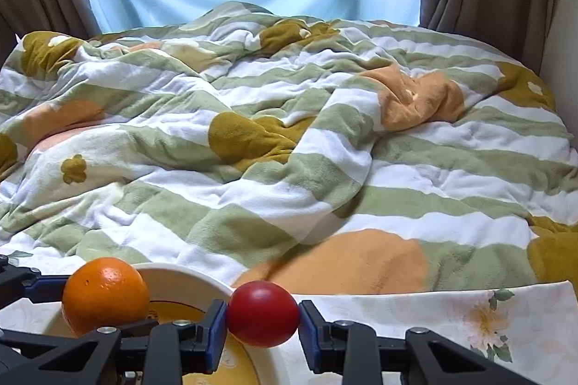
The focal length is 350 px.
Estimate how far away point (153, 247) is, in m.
0.491
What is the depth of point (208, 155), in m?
0.595
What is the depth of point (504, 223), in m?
0.394
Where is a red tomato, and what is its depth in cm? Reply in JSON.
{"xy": [261, 312], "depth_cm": 12.8}
